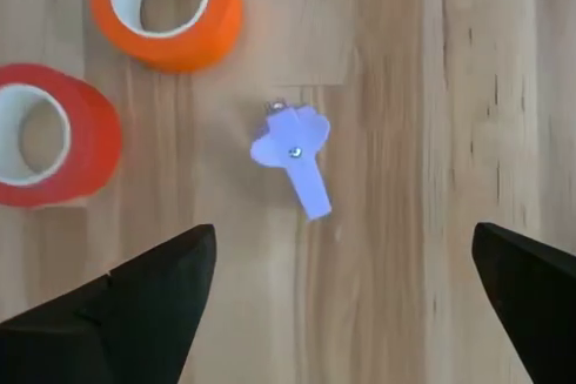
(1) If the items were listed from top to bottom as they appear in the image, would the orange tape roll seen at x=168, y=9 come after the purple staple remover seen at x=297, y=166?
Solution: No
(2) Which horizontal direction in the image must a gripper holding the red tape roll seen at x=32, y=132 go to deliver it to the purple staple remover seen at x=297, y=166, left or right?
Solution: Right
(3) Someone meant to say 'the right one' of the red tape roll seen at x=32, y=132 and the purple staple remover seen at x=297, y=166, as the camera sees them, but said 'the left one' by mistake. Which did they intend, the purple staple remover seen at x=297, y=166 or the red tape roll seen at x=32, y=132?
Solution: The purple staple remover
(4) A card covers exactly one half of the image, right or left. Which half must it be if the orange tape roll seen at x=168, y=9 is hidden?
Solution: Left
